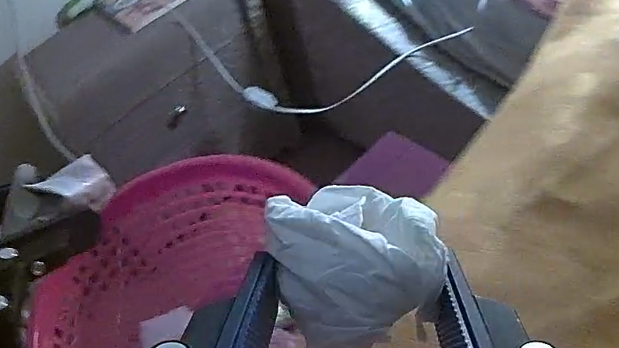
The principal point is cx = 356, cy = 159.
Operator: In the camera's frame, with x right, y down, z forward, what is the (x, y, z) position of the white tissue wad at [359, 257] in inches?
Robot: (0.0, 1.0, 4.2)
